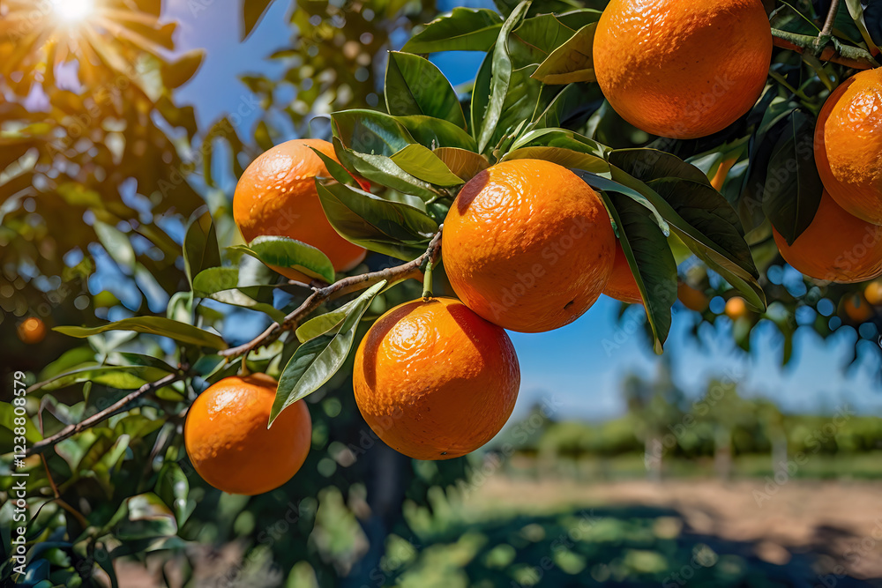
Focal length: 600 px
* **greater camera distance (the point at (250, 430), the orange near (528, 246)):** The point at (250, 430)
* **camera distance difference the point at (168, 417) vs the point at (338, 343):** 0.169 meters
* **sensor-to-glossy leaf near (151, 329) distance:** 0.330 meters
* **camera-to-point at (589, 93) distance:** 0.363 meters
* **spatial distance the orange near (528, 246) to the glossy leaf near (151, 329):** 0.217 meters
